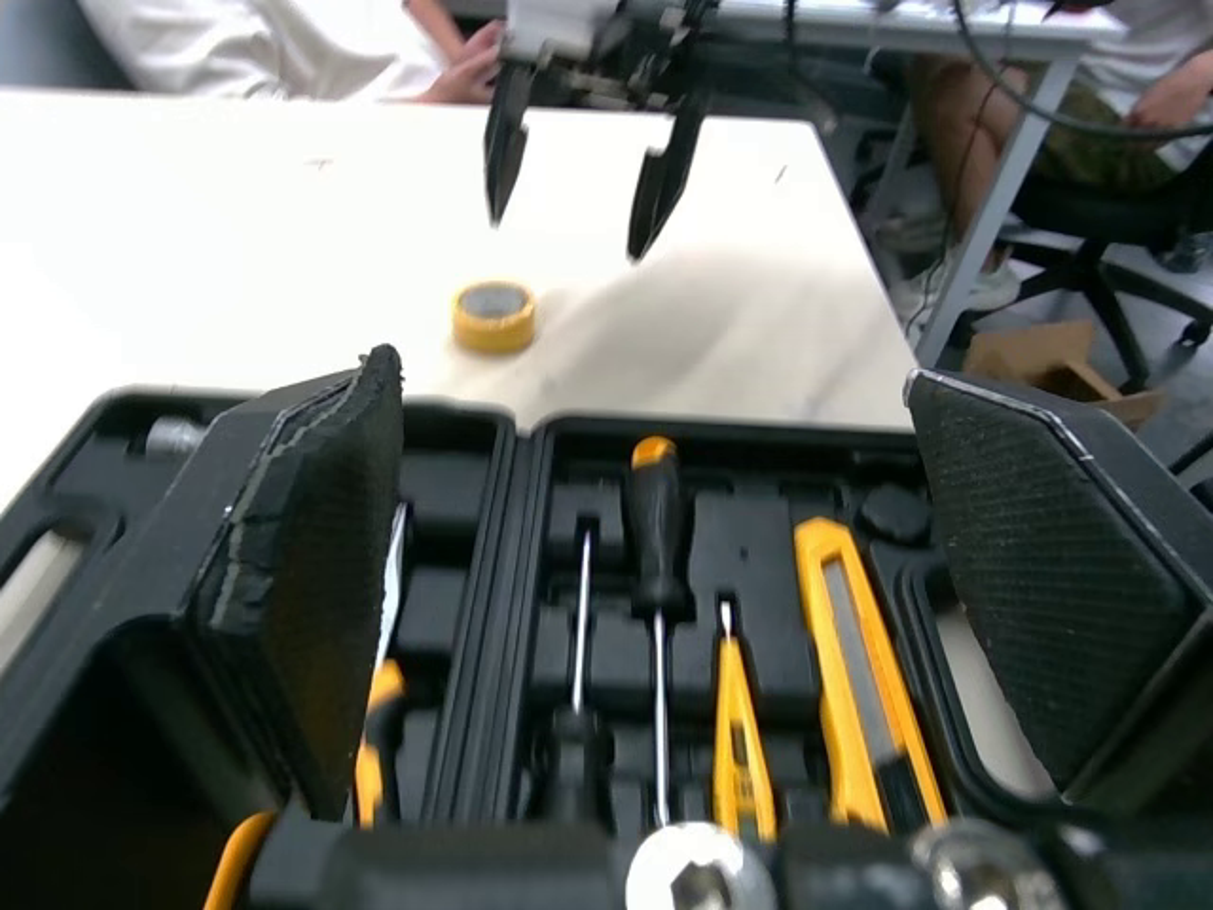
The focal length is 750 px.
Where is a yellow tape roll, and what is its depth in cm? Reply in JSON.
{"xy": [495, 311], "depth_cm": 41.9}
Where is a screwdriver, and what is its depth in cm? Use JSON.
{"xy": [743, 800], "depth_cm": 22.0}
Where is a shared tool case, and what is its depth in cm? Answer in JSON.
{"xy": [241, 539], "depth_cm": 5.8}
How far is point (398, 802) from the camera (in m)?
0.213
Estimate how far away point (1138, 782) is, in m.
0.063
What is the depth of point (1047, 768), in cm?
7.1
